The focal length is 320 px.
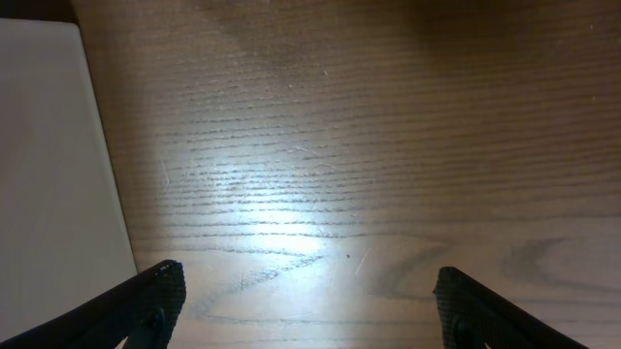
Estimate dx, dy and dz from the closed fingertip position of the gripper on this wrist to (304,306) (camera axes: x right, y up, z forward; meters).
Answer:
(-0.002, -0.064, 0.138)

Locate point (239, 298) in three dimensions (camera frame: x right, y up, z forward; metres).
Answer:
(-0.050, -0.091, 0.229)

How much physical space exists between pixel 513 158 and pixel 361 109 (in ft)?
0.32

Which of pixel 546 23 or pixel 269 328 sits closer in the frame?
pixel 546 23

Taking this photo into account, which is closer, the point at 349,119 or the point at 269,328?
the point at 349,119

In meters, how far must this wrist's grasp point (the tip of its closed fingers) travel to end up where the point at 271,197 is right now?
0.11

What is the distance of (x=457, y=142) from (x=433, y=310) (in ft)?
0.43

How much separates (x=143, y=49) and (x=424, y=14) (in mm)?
145

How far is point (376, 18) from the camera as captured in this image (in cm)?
15.8

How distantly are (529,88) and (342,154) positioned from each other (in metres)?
0.11

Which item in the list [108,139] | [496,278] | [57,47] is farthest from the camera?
[496,278]

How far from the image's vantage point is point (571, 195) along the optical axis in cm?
19.7

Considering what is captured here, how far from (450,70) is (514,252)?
0.14 m

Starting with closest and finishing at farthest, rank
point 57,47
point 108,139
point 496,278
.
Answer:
point 57,47
point 108,139
point 496,278

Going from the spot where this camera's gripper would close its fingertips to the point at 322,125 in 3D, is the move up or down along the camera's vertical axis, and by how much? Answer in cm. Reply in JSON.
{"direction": "up", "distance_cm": 6.2}

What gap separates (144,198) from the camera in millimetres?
196

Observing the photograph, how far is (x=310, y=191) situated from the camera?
0.641 feet

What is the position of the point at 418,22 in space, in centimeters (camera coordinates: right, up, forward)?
(5.6, 7.6, 15.9)

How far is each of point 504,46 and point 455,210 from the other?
0.324ft

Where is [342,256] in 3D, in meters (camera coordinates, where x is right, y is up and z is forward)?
(0.023, -0.057, 0.215)

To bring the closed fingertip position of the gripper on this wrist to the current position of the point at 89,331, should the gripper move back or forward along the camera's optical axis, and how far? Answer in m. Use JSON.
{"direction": "back", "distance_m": 0.037}

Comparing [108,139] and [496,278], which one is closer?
[108,139]

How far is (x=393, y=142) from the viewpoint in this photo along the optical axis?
0.601 feet

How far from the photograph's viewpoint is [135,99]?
173 millimetres

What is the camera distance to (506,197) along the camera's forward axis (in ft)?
0.65

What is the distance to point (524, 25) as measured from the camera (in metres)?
0.16

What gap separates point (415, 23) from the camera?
0.521 ft
